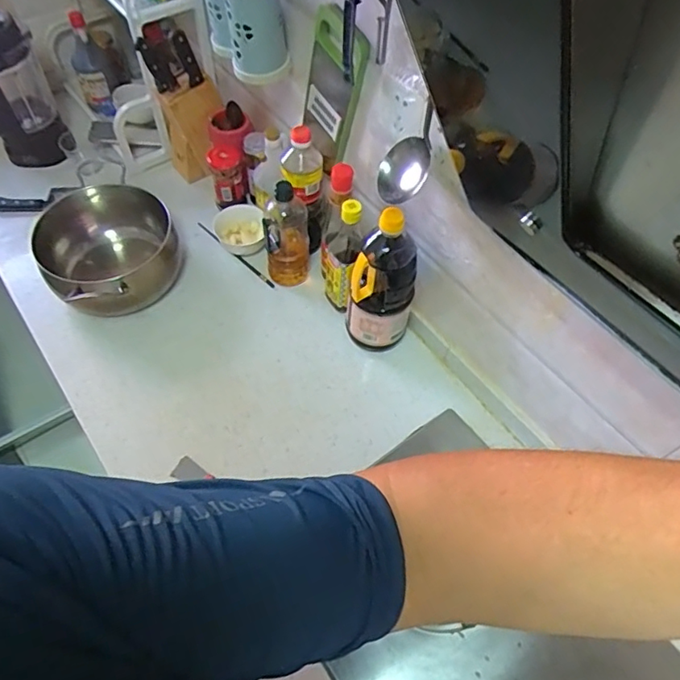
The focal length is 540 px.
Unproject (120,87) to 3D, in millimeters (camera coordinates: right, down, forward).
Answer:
(-530, -610, 1304)

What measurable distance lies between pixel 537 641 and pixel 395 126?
739 mm

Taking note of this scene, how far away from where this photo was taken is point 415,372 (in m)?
0.96

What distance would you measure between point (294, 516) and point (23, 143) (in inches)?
49.71

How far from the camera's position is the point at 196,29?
1.08 m

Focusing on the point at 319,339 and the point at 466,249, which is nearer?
the point at 466,249

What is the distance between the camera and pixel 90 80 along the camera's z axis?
1.27 meters

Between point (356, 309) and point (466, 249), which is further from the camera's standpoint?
point (356, 309)

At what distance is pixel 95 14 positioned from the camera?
138.6cm

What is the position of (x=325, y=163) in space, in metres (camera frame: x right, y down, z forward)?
(-0.025, -0.316, 0.966)

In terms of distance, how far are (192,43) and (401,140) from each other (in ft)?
2.03

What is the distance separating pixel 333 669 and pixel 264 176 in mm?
842

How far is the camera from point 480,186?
826mm

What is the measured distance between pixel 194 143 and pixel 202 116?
2.26 inches

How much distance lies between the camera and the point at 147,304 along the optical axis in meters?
1.03

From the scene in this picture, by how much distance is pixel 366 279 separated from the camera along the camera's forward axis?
2.936 ft

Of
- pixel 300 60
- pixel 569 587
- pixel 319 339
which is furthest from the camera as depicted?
pixel 319 339

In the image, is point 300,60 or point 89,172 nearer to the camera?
point 300,60

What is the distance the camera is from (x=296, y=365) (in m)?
0.97

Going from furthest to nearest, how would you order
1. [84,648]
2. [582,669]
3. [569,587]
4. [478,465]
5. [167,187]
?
1. [167,187]
2. [582,669]
3. [478,465]
4. [569,587]
5. [84,648]

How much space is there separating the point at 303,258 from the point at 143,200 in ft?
1.07

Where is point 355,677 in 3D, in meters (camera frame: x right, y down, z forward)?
(0.021, 0.440, 0.705)

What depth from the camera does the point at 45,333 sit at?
1.01m
